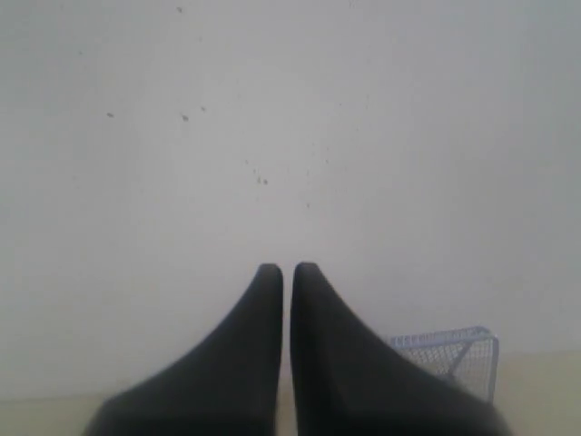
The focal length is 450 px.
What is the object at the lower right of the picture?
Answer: It is a greyish-blue, mesh-like item that looks like a wire basket or rack.
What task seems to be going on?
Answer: The task isn't clear, as the gripper is just pointing toward a wall and isn't visibly handling anything.
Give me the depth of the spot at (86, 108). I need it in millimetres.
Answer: 578 mm.
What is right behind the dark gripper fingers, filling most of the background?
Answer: A pale wall with small dark marks is behind the gripper fingers.
